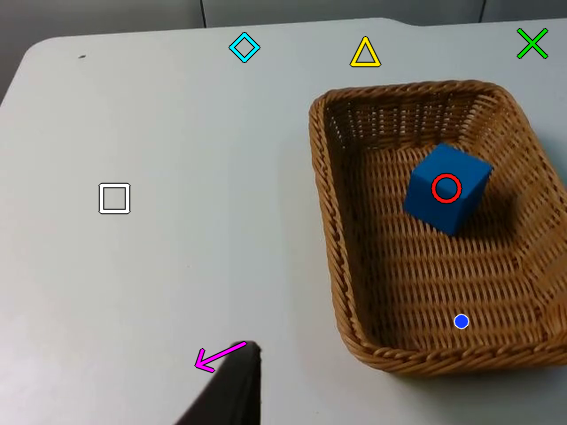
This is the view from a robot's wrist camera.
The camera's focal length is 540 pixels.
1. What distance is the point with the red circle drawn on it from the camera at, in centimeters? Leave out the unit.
45.8
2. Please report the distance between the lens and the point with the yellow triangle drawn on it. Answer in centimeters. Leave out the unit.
70.7
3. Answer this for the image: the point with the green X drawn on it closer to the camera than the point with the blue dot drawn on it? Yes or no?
No.
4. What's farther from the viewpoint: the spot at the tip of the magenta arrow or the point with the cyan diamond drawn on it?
point with the cyan diamond drawn on it
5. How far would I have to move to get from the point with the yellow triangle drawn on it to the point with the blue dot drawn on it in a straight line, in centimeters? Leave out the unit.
40.5
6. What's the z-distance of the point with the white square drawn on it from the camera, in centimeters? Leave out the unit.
55.3
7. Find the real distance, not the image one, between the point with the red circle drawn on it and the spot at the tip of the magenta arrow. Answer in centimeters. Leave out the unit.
25.1
